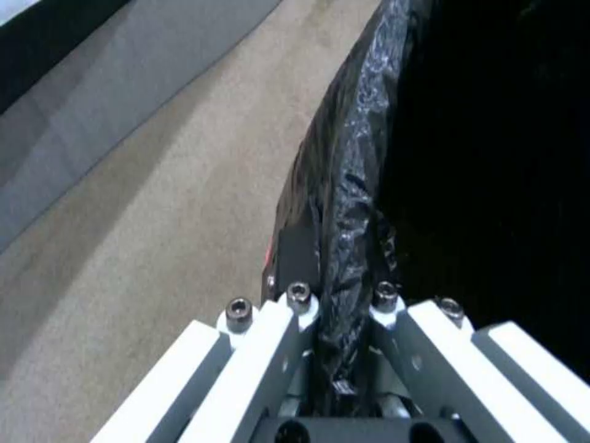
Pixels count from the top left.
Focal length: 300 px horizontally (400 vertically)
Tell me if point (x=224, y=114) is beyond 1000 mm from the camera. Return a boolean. False
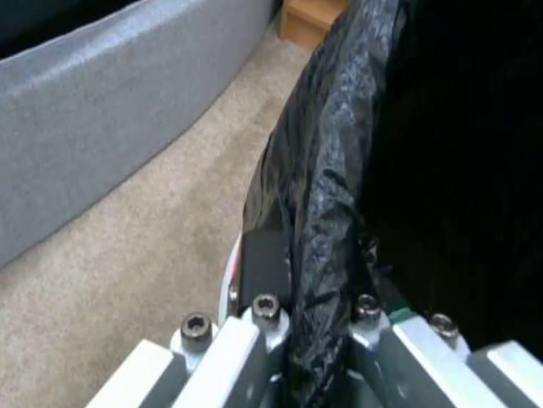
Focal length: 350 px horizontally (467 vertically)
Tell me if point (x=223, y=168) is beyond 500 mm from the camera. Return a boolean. True
